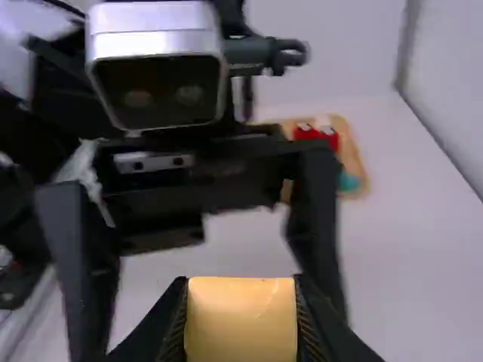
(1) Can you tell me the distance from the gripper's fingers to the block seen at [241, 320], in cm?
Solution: 1.3cm
